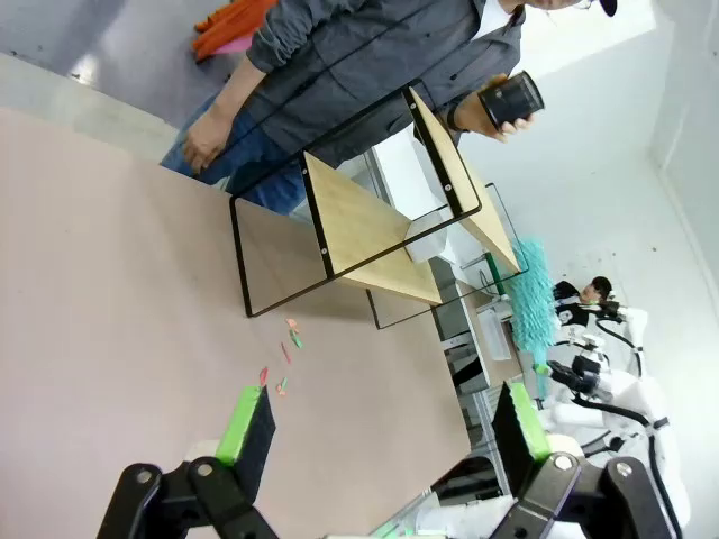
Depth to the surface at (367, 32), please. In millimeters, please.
579 millimeters

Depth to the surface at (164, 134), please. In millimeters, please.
1685 millimeters

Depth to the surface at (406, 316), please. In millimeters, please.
1131 millimeters

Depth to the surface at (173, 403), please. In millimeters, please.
427 millimeters

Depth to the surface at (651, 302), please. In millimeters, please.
3198 millimeters

